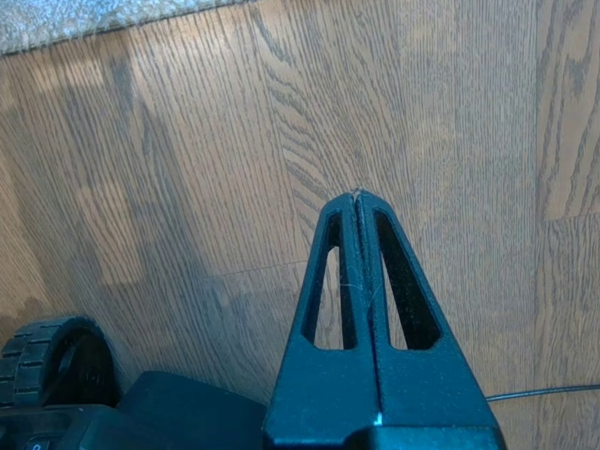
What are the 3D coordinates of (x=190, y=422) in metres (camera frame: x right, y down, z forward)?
(-0.120, 0.218, 0.498)

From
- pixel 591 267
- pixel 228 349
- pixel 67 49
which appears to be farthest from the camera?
pixel 228 349

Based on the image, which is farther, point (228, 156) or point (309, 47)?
point (228, 156)

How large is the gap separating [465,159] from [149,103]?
32.0 cm

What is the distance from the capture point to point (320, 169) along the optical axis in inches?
18.28

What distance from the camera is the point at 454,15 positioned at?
396mm

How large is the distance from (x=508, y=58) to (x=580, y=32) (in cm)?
6.6

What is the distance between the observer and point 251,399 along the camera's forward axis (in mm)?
596

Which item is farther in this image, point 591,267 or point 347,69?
point 591,267

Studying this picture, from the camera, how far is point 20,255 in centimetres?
53.0

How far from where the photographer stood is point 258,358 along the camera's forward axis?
56.9 centimetres

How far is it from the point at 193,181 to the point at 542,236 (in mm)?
379

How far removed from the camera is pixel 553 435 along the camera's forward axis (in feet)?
1.960

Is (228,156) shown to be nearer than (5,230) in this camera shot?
Yes

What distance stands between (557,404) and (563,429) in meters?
0.049

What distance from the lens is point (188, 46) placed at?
42.4cm

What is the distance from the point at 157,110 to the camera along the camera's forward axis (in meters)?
0.451

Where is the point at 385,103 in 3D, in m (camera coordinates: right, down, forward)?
(0.083, -0.117, 0.432)

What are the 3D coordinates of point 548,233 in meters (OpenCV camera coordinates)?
(0.269, 0.010, 0.473)

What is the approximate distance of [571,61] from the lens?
1.328 feet

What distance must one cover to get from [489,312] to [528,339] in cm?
6.5

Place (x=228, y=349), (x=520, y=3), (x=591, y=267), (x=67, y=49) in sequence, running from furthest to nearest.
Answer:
1. (x=228, y=349)
2. (x=591, y=267)
3. (x=67, y=49)
4. (x=520, y=3)

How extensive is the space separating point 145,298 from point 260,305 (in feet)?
0.450
